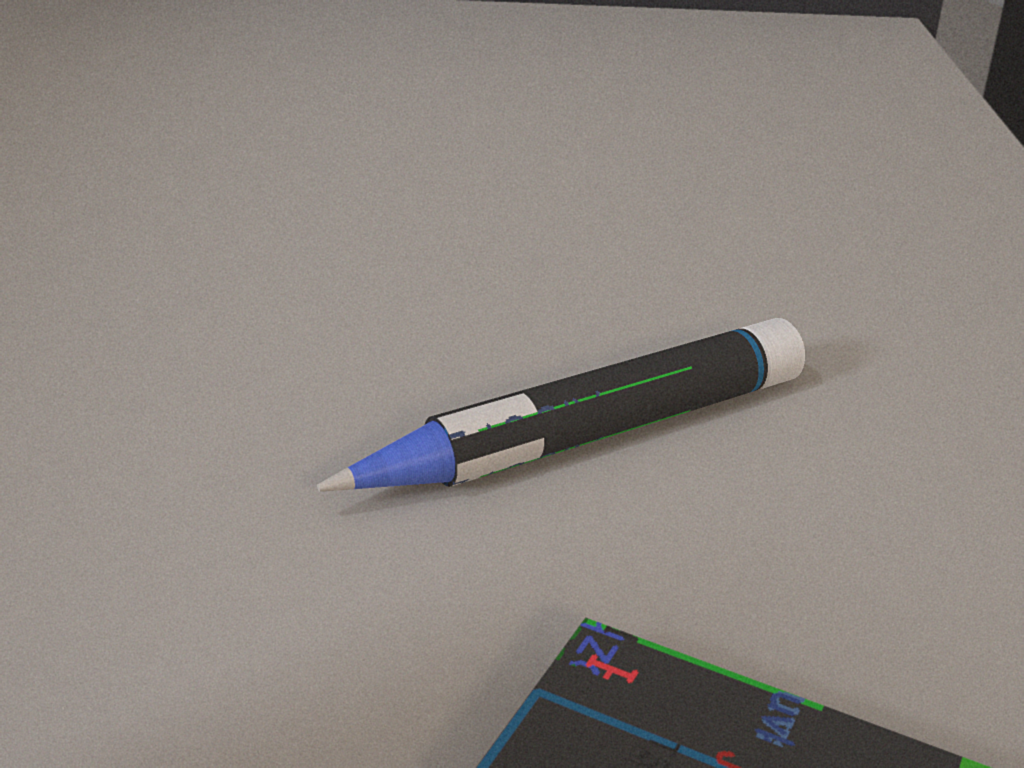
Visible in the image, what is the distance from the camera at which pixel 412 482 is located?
1.025 ft

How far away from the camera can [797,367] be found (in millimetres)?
361

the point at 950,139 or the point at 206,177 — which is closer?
the point at 206,177

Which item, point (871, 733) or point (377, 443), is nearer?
point (871, 733)

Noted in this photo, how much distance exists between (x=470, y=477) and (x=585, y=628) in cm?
6.8

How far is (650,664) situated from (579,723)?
0.022 m

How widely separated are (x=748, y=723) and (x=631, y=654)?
0.088ft

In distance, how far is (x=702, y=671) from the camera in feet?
0.822

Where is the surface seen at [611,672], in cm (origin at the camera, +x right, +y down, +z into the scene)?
(1.9, 5.6, 24.9)

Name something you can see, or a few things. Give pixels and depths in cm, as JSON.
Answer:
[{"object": "marker", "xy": [581, 409], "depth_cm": 32.7}]

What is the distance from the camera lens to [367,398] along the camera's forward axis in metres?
0.356

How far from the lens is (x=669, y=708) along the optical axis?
0.793 feet

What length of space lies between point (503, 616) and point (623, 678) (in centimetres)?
4.1

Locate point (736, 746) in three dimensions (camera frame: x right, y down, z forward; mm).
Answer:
(41, 66, 234)

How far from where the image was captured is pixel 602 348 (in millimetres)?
384

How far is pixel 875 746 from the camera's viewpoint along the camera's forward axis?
9.25 inches

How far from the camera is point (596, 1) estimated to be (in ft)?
2.333

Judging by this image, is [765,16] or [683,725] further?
[765,16]
